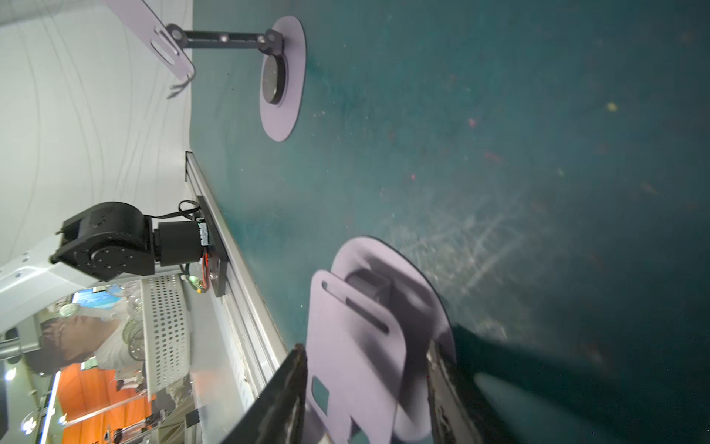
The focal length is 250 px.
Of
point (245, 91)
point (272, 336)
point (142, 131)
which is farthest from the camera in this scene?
point (142, 131)

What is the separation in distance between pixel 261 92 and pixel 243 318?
9.09 inches

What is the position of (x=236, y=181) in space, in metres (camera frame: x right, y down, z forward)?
(-0.152, -0.039, 0.298)

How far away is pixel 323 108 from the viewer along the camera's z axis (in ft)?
0.498

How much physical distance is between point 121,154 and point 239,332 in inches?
19.69

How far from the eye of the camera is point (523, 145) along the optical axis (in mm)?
74

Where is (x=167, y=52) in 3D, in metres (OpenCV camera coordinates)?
(-0.119, -0.093, 0.151)

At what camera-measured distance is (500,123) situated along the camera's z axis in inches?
3.09

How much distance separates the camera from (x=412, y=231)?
4.09 inches

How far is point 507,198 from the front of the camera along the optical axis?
7.8 centimetres

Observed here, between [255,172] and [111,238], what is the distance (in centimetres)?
20.9

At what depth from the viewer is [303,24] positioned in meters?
0.168

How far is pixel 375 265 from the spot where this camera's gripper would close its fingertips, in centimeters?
3.8

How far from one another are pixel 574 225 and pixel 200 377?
28.47 inches

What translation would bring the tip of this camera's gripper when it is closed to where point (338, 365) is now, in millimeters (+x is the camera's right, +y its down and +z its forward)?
(-12, 12, 18)

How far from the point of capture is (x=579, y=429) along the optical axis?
0.218ft

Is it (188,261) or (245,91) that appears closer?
(245,91)

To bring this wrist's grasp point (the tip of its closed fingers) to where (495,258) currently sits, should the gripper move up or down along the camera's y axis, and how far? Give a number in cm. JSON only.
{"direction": "up", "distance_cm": 3.8}

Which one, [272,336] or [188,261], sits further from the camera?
[188,261]

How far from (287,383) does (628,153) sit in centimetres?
10.7

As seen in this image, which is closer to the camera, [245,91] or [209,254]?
[245,91]

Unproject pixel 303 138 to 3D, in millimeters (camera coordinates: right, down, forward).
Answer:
(-41, -50, 171)

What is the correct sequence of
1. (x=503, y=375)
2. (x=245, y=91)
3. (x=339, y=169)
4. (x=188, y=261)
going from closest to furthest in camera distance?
1. (x=503, y=375)
2. (x=339, y=169)
3. (x=245, y=91)
4. (x=188, y=261)

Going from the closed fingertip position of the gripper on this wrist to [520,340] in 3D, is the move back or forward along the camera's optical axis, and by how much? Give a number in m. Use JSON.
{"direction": "back", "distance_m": 0.019}

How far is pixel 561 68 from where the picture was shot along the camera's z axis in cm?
6.6

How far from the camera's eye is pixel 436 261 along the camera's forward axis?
96 millimetres

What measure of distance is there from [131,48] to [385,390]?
68.6cm
